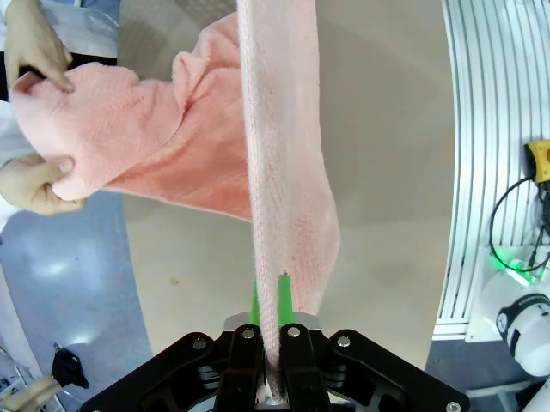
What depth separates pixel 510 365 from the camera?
51.05 inches

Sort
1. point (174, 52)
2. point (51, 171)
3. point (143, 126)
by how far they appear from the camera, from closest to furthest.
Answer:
point (51, 171)
point (143, 126)
point (174, 52)

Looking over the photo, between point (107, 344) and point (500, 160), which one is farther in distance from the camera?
point (107, 344)

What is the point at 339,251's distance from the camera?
48.8cm

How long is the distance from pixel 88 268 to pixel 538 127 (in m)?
2.30

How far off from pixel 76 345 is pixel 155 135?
2.52 metres

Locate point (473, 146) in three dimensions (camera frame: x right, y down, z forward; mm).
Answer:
(394, -128, 520)

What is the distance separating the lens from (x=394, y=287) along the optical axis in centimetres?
48.2

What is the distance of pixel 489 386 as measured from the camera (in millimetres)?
1353

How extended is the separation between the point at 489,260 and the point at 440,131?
337 mm

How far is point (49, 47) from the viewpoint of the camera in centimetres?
31.0

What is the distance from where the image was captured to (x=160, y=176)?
45.2 centimetres

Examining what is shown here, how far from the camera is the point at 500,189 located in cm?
52.2

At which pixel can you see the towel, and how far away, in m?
(155,138), 0.407 m

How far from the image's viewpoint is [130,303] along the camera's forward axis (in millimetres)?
1767

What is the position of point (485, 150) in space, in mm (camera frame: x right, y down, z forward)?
(421, -121, 515)

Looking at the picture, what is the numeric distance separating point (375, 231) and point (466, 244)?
0.860 ft

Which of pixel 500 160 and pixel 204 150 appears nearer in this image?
pixel 204 150
